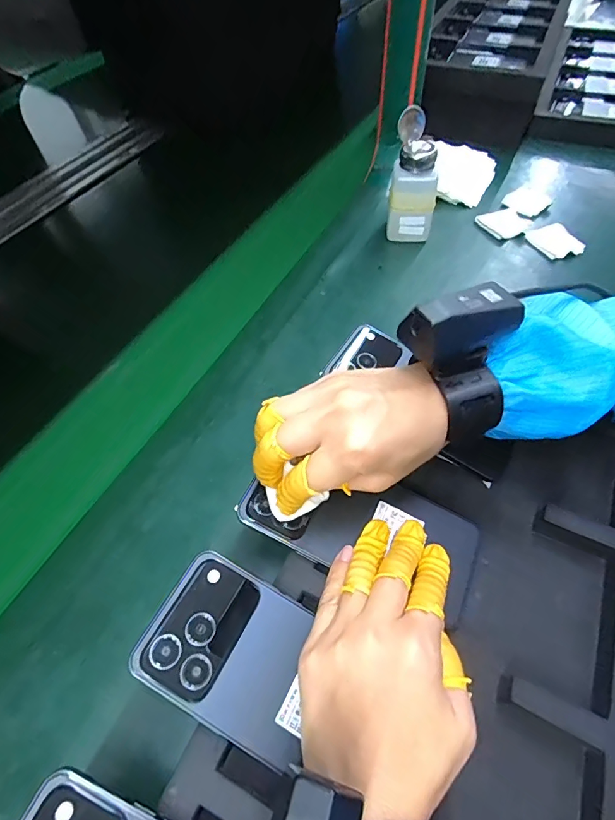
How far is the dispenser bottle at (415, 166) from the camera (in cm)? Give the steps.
Edges: (420, 107), (408, 243)
Actual span ≈ 16.1 cm
Apparent span = √((420 − 408)² + (243 − 107)²) = 137 px
Focal length ≈ 420 px
Depth = focal length × actual span / apparent span = 420 × 16.1 / 137 = 49.4 cm
